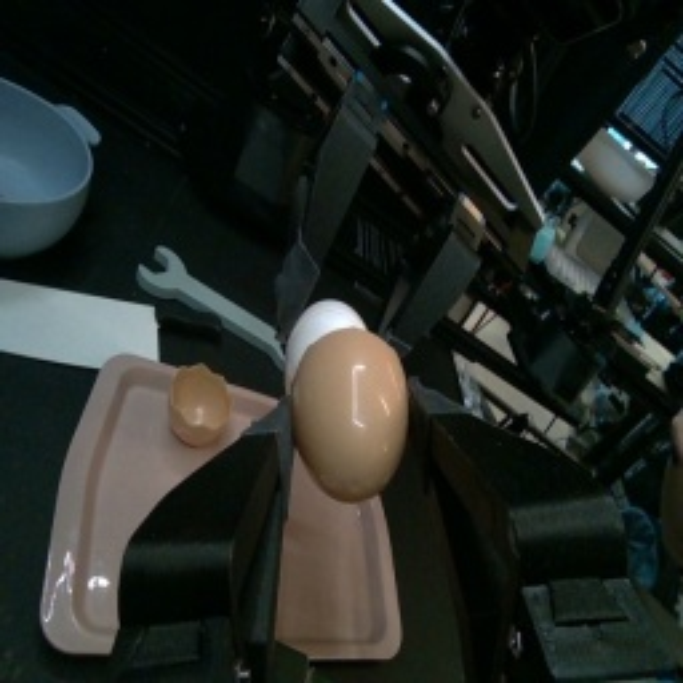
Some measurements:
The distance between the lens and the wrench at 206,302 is 0.372 m.
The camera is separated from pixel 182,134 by 0.496 m.
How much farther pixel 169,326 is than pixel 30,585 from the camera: 0.135 m.
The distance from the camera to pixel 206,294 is 0.379 m.
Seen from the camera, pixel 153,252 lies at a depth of 0.381 m.
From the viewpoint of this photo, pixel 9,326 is 0.270 m away.
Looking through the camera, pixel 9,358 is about 0.260 m away.
